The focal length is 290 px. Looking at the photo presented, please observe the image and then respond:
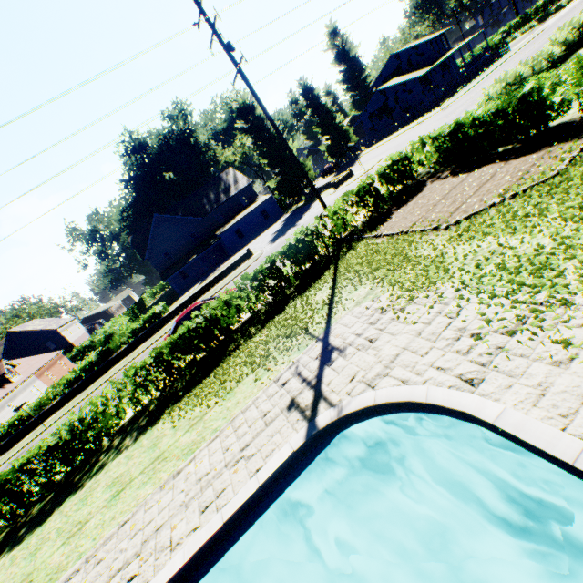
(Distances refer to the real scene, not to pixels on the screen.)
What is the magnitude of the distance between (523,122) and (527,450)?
38.2ft

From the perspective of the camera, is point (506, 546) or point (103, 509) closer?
point (506, 546)

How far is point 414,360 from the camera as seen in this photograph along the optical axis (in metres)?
5.55

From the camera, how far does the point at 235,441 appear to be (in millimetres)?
6852

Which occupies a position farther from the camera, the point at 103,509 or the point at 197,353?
the point at 197,353

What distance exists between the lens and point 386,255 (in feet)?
33.0

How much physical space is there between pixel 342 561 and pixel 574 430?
18.3ft

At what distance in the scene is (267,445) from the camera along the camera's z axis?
240 inches

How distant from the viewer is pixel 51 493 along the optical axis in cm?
1105

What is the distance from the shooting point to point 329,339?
8.00 meters

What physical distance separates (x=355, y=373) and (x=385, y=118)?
53.7m

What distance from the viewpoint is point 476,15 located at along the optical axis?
3140 inches

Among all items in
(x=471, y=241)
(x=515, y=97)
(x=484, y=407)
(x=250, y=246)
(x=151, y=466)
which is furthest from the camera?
(x=250, y=246)

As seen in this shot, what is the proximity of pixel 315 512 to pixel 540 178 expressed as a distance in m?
10.2

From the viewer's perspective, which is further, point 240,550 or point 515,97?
point 515,97

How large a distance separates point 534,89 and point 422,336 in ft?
36.0

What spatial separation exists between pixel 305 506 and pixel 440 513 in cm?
279

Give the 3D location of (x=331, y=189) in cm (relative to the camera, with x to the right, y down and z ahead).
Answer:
(486, -1257, 3575)

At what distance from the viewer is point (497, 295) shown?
5.54 m

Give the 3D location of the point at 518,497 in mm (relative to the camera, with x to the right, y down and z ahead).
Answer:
(3862, 3506, 4953)

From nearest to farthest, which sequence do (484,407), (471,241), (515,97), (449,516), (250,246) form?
(484,407)
(449,516)
(471,241)
(515,97)
(250,246)

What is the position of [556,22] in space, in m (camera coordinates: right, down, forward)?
(32.00, -32.55, 35.25)

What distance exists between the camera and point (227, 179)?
49656 mm
